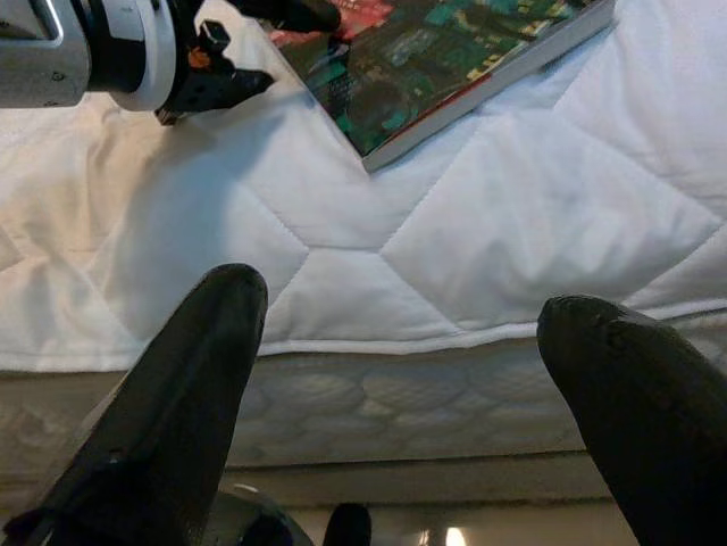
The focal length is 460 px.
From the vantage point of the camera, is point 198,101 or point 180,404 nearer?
point 180,404

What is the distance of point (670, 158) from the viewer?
0.21m

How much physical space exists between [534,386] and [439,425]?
94 millimetres

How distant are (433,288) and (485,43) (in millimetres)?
129

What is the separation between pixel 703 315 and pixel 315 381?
0.23 m

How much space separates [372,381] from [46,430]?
28.5 cm

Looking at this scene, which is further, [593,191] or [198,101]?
[198,101]

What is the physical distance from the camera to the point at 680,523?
63mm

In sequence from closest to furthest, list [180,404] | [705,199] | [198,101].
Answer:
[180,404]
[705,199]
[198,101]

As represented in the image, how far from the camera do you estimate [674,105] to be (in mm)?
211

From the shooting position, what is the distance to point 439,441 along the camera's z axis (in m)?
0.40

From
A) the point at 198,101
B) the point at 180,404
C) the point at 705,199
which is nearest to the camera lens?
the point at 180,404

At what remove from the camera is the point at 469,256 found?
0.23 meters

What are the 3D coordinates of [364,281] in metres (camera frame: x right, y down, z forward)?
(0.001, 0.006, 0.249)

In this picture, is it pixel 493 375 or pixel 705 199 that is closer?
pixel 705 199

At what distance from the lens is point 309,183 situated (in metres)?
0.25

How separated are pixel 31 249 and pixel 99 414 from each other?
288 mm

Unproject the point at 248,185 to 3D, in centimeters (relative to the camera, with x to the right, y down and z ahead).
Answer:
(-6.5, -4.8, 26.4)

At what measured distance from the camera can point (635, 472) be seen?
72 millimetres

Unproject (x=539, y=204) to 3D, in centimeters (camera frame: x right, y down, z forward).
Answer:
(8.6, -3.2, 22.3)

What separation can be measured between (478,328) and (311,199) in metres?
0.11

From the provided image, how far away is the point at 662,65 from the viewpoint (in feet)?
0.71

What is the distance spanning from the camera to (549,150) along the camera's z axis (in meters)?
0.22
